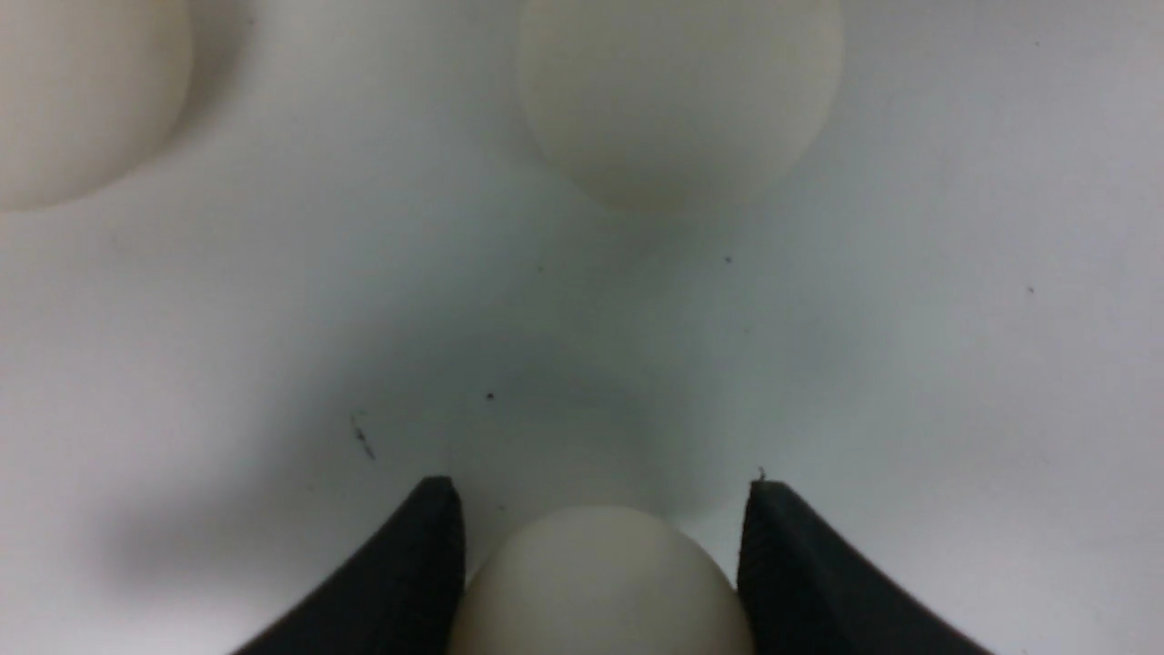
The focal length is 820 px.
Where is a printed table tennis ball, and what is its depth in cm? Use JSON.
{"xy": [600, 585], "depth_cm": 9.8}
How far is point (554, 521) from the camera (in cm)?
10.4
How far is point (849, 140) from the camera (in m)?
0.135
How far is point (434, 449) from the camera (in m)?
0.122
